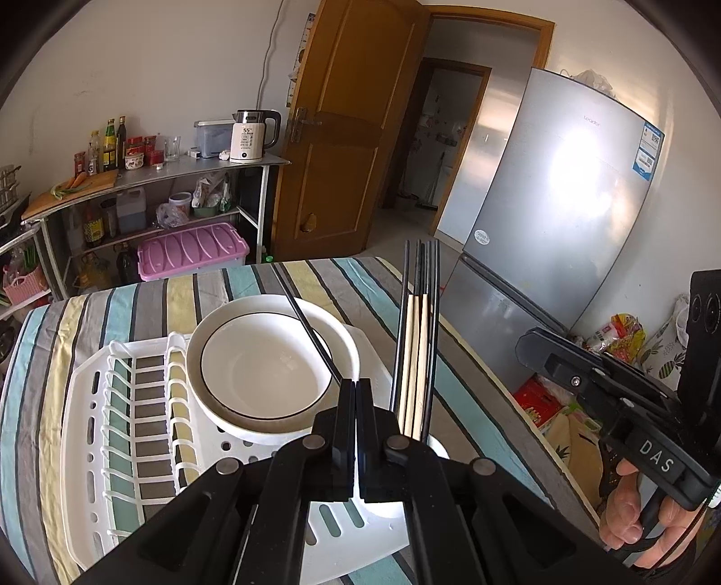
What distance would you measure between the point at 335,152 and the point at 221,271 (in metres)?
1.235

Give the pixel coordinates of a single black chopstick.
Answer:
(310, 333)

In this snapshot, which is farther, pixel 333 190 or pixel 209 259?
pixel 333 190

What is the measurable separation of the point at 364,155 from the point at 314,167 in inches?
14.44

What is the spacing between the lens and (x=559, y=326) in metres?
0.736

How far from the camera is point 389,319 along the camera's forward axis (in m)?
0.434

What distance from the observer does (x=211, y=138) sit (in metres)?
0.958

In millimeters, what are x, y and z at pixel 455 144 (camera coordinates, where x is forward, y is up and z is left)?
(3025, 2282, -1317)

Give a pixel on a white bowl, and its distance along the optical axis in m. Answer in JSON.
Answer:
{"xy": [271, 369], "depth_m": 0.256}

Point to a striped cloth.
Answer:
(54, 342)

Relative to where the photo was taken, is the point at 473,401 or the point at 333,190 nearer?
the point at 473,401

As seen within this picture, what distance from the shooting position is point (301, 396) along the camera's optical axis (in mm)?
236

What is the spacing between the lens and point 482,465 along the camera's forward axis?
0.066m

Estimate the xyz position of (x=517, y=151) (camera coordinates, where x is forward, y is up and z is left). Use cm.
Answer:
(65.8, 52.2, -51.2)

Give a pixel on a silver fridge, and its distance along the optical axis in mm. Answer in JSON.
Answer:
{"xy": [568, 216], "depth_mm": 616}

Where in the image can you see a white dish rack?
(86, 432)

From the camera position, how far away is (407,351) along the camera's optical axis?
0.200 metres

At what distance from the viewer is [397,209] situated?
10.706ft

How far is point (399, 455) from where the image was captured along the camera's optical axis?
7.4 cm

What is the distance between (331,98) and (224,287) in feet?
4.083

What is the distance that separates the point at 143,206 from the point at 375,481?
146.6 cm

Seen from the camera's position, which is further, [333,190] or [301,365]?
[333,190]
